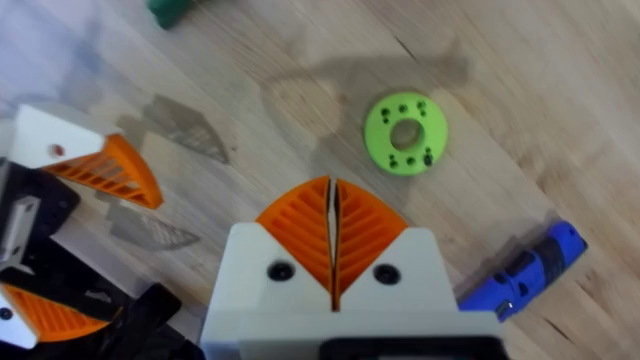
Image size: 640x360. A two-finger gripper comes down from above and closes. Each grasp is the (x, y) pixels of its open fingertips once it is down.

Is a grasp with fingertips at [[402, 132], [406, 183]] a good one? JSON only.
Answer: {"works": true}

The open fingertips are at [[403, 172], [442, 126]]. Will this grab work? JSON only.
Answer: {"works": false, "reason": "finger_hits_object"}

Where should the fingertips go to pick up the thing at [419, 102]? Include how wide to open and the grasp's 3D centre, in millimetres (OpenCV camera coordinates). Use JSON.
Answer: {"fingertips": [[373, 171], [402, 135]], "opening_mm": 52, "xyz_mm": [72, -24, 417]}

